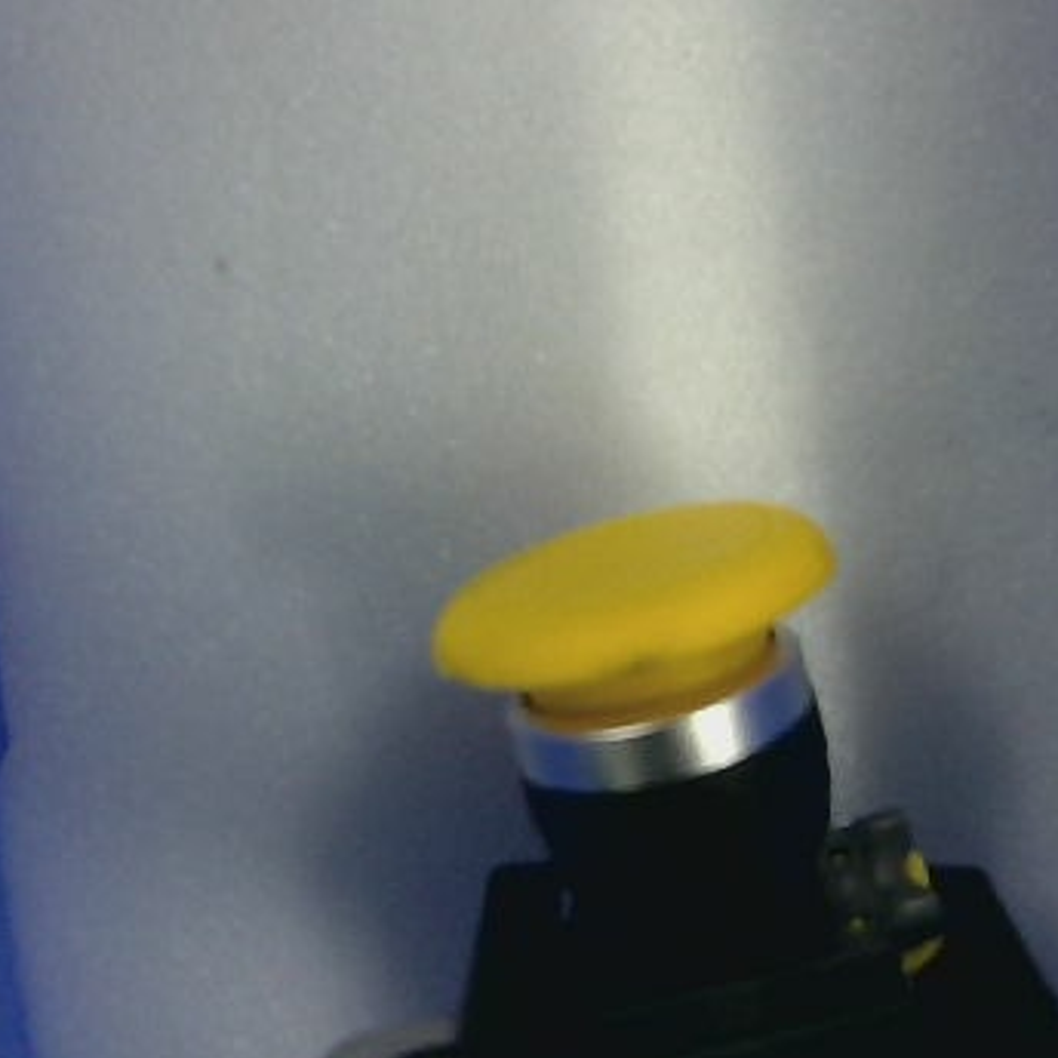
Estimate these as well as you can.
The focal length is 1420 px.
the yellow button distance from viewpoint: 13.6 cm
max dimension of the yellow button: 4.2 cm
